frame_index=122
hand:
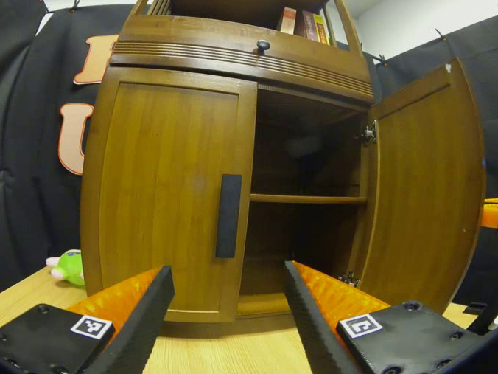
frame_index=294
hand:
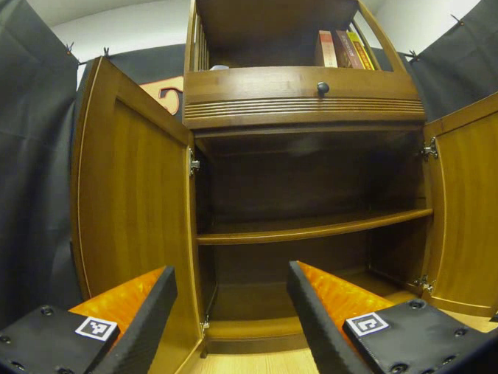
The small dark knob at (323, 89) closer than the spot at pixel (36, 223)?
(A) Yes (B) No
A
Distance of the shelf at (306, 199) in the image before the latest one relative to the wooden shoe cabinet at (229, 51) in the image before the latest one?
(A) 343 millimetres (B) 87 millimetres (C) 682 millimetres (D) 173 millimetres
A
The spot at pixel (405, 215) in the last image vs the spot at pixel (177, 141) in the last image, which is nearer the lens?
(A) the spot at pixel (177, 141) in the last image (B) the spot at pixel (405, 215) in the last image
A
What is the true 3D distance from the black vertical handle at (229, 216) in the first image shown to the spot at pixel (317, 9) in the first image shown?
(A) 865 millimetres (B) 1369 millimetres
A
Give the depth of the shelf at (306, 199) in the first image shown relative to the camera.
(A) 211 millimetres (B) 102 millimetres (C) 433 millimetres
C
